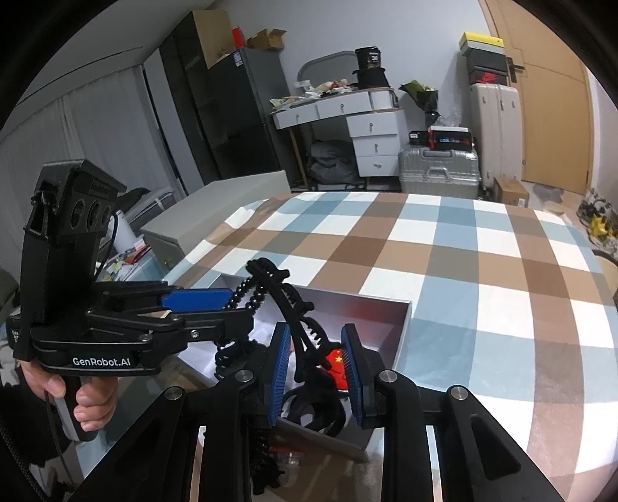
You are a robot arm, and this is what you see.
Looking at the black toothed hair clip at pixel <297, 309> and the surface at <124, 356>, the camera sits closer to the surface at <124, 356>.
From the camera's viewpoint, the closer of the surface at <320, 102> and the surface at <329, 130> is the surface at <320, 102>.
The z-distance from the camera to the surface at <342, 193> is 19.5 inches.
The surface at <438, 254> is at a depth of 10.5 inches.
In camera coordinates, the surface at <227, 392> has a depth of 2.7 inches.
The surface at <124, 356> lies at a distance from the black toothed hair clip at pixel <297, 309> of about 3.9 inches.
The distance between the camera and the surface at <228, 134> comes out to 75.0 inches.
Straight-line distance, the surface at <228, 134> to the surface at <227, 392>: 94.6 inches.
